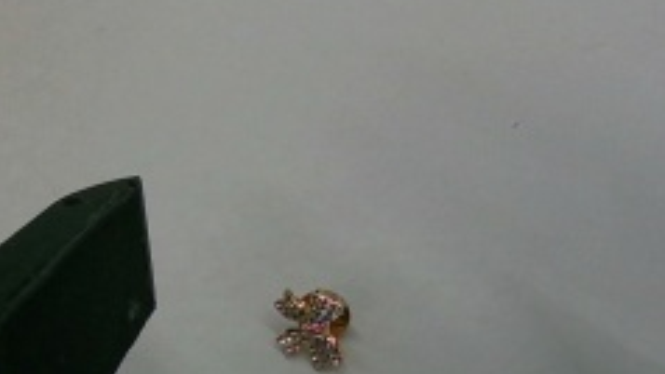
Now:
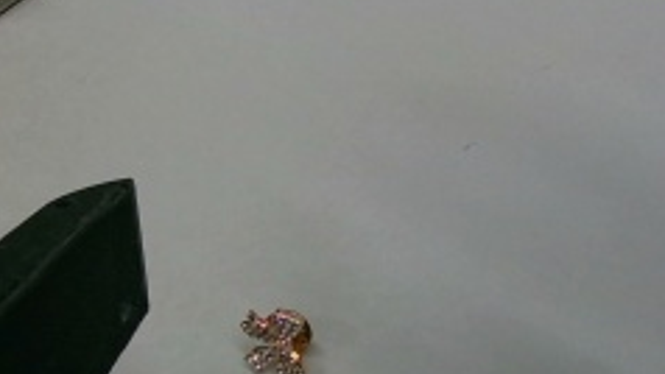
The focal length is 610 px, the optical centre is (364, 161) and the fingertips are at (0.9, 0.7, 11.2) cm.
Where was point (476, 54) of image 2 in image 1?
[518, 27]
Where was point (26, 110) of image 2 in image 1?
[41, 57]
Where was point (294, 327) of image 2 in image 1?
[334, 311]
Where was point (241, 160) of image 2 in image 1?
[272, 126]
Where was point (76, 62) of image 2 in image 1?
[96, 10]
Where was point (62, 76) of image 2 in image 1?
[80, 24]
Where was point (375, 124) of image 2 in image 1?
[413, 96]
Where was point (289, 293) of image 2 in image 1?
[324, 272]
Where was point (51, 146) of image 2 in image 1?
[67, 99]
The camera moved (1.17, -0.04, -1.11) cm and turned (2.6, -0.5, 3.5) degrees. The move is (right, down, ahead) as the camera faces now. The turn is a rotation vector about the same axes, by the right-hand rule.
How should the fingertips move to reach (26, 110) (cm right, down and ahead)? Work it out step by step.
Match in image 1: (41, 57)
Lens distortion: small
With the camera's turn undone = (41, 57) rotated by (-2.6, 0.5, -3.5) degrees = (45, 105)
Parallax in x = 45 - 26 = 19 px
Pixels from centre = 45 - 364 = -319 px
Depth = (focal length * move right - pixels from centre * move ahead) / parallax = (610 * 1.17 - (-319) * (-1.11)) / 19 = (713.7 - 354.09) / 19 = 359.61 / 19 = 18.9 cm
Right of the camera = (x - centre x) * depth / focal length = (26 - 364) * 18.9 / 610 = -10.5 cm
Down from the camera = (y - centre y) * depth / focal length = (110 - 161) * 18.9 / 610 = -1.6 cm
Offset = (right, down, depth) - fingertips = (-10.5, -1.6, 18.9) - (0.9, 0.7, 11.2) = (-11.4, -2.3, 7.7) cm
Between the fingers? no
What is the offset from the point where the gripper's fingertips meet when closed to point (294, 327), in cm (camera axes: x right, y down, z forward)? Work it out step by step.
Match in image 1: (334, 311)
Lens distortion: small
With the camera's turn undone = (334, 311) rotated by (-2.6, 0.5, -3.5) degrees = (349, 342)
Parallax in x = 349 - 294 = 55 px
Pixels from centre = 349 - 364 = -15 px
Depth = (focal length * move right - pixels from centre * move ahead) / parallax = (610 * 1.17 - (-15) * (-1.11)) / 55 = (713.7 - 16.65) / 55 = 697.05 / 55 = 12.7 cm
Right of the camera = (x - centre x) * depth / focal length = (294 - 364) * 12.7 / 610 = -1.5 cm
Down from the camera = (y - centre y) * depth / focal length = (327 - 161) * 12.7 / 610 = 3.5 cm
Offset = (right, down, depth) - fingertips = (-1.5, 3.5, 12.7) - (0.9, 0.7, 11.2) = (-2.4, 2.8, 1.5) cm
Between the fingers? no
